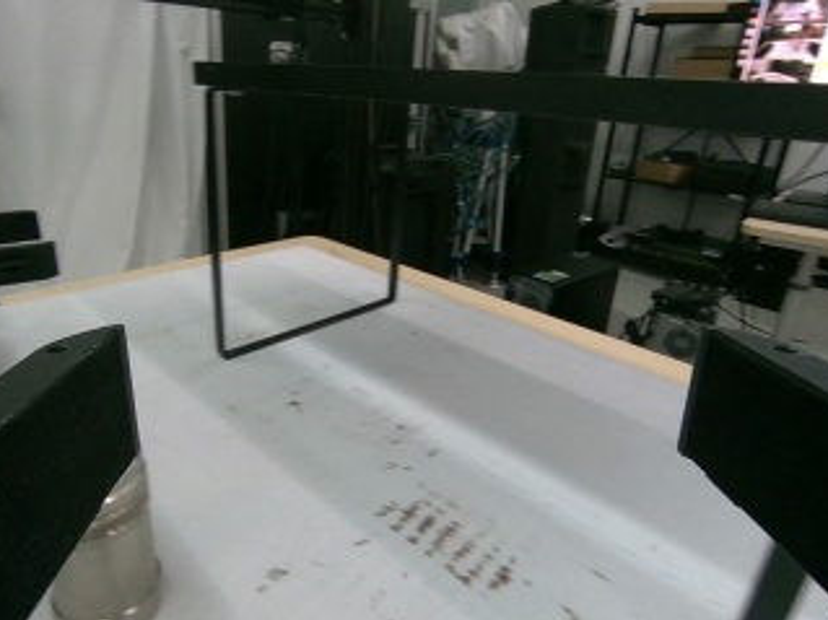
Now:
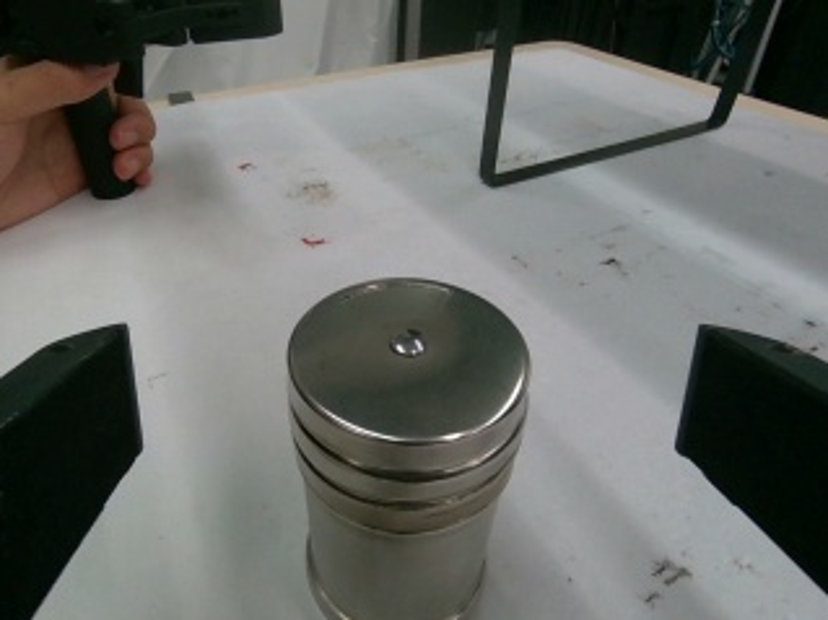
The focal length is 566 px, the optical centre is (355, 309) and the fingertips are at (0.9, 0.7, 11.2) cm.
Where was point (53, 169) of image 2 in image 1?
out of view
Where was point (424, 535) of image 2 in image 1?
[99, 540]
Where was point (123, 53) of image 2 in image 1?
out of view
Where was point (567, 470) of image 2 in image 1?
[232, 531]
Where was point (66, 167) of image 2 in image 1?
out of view
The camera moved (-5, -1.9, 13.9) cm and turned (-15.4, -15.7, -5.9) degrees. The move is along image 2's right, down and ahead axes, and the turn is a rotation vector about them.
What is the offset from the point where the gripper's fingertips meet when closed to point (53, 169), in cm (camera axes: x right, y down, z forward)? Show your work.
Match in image 1: out of view, so can't triangulate
Depth ≈ 29.0 cm
Right of the camera = (x − centre x) × depth / focal length = (53 − 355) × 29.0 / 566 = -15.5 cm
Down from the camera = (y − centre y) × depth / focal length = (169 − 309) × 29.0 / 566 = -7.2 cm
Offset = (right, down, depth) − fingertips = (-15.5, -7.2, 29.0) − (0.9, 0.7, 11.2) = (-16.4, -7.9, 17.8) cm
Between the fingers? no
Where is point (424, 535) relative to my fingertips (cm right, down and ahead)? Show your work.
Match in image 1: (99, 540)
Lens distortion: small
With the camera's turn undone = (99, 540) rotated by (15.4, 15.7, 5.9) degrees = (267, 349)
Parallax in y = 349 − 535 = -186 px
Pixels from centre = 349 − 309 = 40 px
Depth = (focal length × move down − pixels from centre × move ahead) / parallax = (566 × (-1.9) − 40 × 13.9) / (-186) = (-1075.4 − 556) / (-186) = -1631.4 / (-186) = 8.8 cm
Right of the camera = (x − centre x) × depth / focal length = (424 − 355) × 8.8 / 566 = 1.1 cm
Down from the camera = (y − centre y) × depth / focal length = (535 − 309) × 8.8 / 566 = 3.5 cm
Offset = (right, down, depth) − fingertips = (1.1, 3.5, 8.8) − (0.9, 0.7, 11.2) = (0.2, 2.8, -2.4) cm
Between the fingers? no
